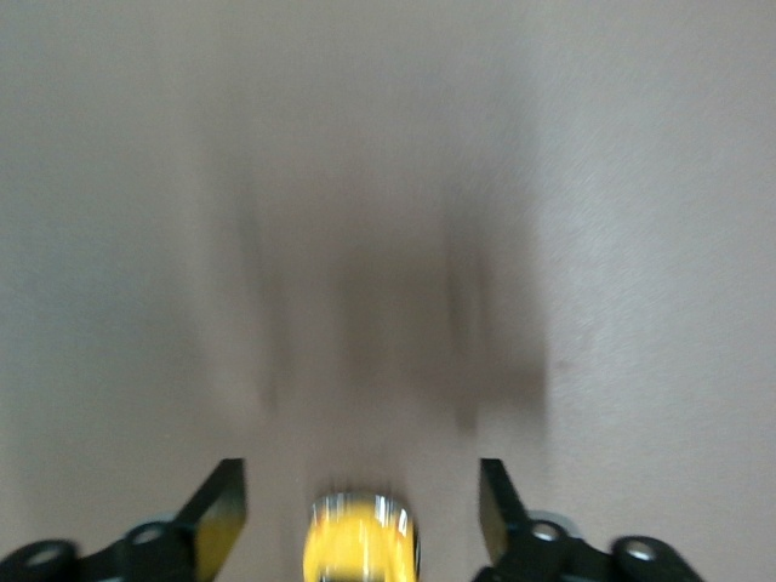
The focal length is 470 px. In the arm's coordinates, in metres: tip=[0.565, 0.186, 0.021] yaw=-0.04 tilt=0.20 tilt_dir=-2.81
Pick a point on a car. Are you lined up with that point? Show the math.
Car: at (360, 543)
Going straight down, the gripper lands at: (379, 436)
Gap right in the image ≈ -0.004 m
Gap up in the image ≈ -0.035 m
Image right, in the arm's axes = (cos(yaw), sin(yaw)) = (cos(-0.04), sin(-0.04)) = (0.999, -0.040)
Image up, in the arm's axes = (-sin(yaw), cos(yaw)) = (0.040, 0.999)
Move = gap right × image right + gap up × image up = -0.004 × (0.999, -0.040) + (-0.035) × (0.040, 0.999) = (-0.005, -0.035) m
Goal = tip + move = (0.565, 0.186) + (-0.005, -0.035) = (0.560, 0.151) m
Distance to move = √((-0.005)² + (-0.035)²) = 0.035 m
Lined up (within 0.02 m)? 0.035 ≥ 0.02, so no
